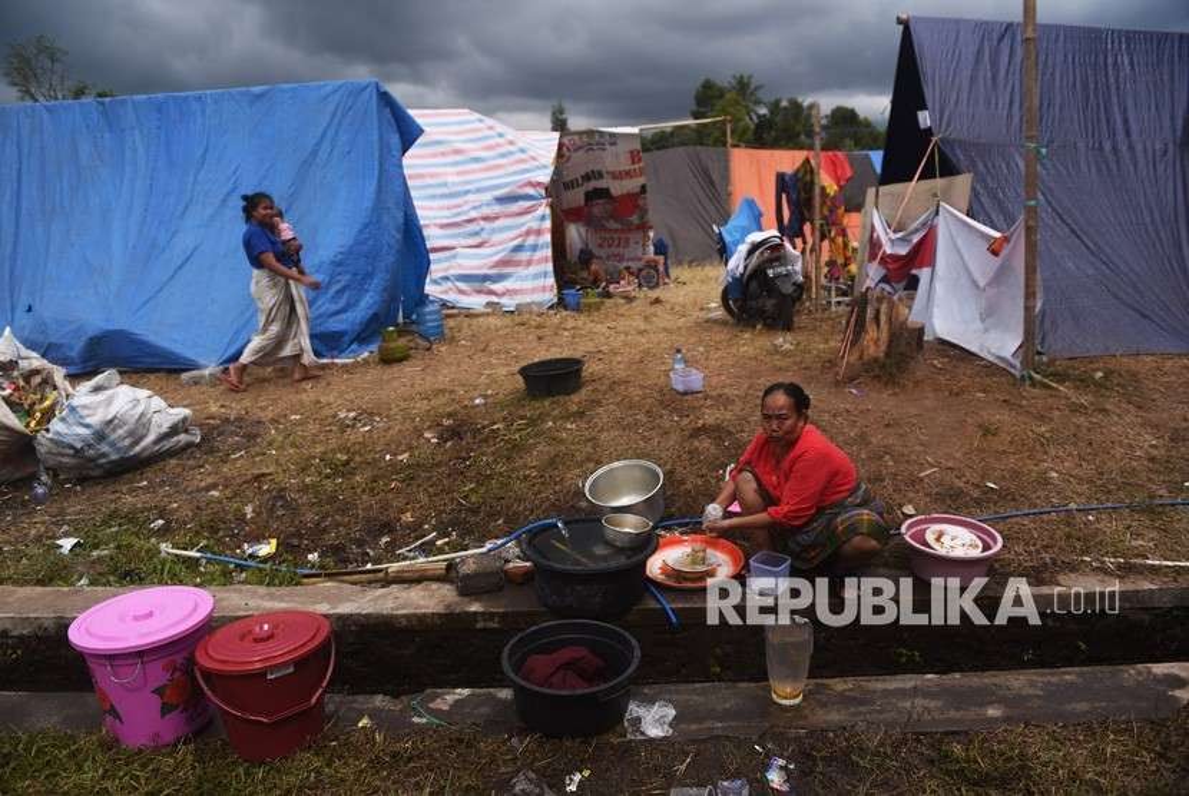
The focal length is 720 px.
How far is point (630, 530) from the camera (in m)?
3.203
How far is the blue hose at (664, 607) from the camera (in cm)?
310.2
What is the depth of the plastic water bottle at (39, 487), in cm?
454.7
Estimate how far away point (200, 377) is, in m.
6.820
